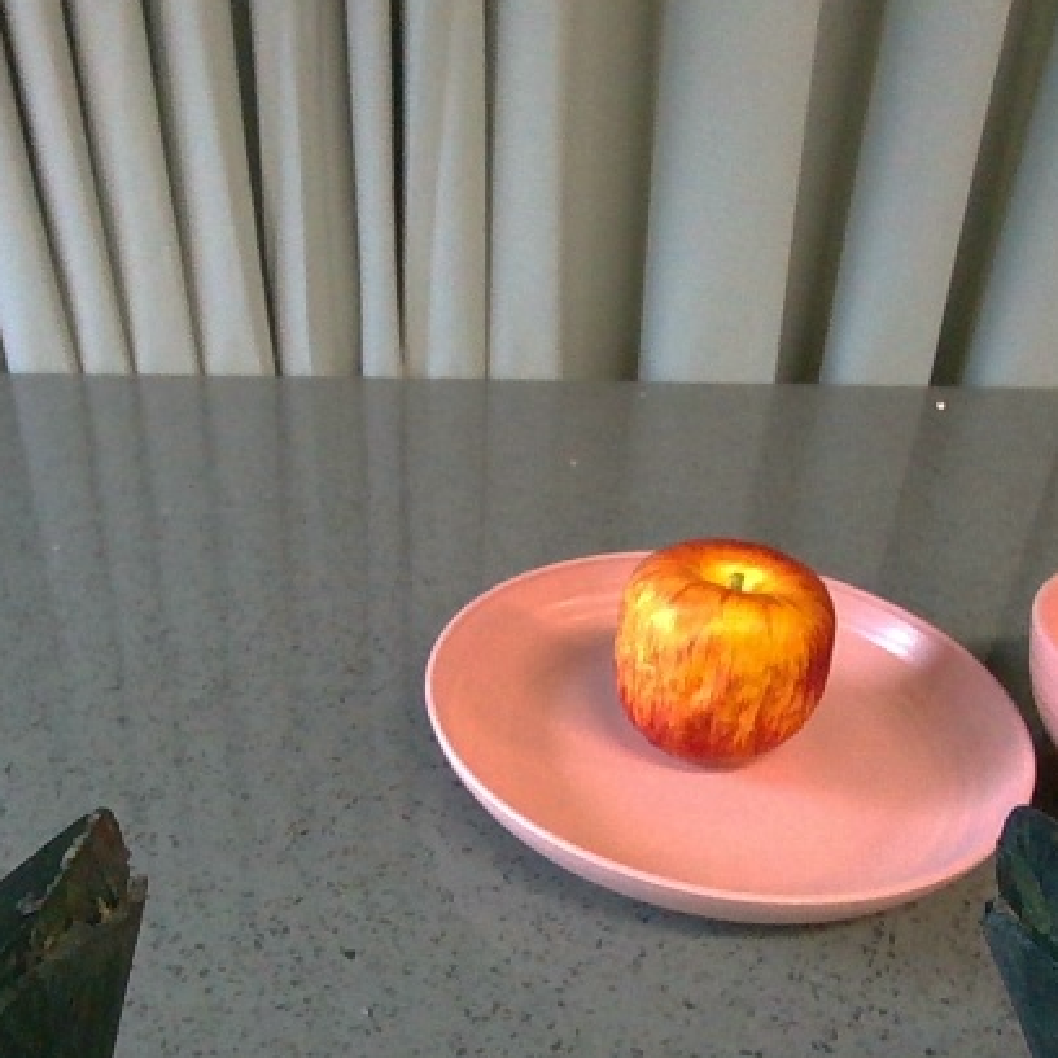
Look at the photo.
Q: Going by the picture, should the plate @ x=893, y=792 be shifted right or left to make it less off-centre?
A: left
Q: Does dragging the plate @ x=893, y=792 rightward take it away from the middle of the image?
A: yes
Q: When adding a border on one side to centre the apple, which side is left without a border, left or right?
A: left
Q: To move the apple toward the frame edge it is already nearest, should the wrist yaw left or right?
A: left
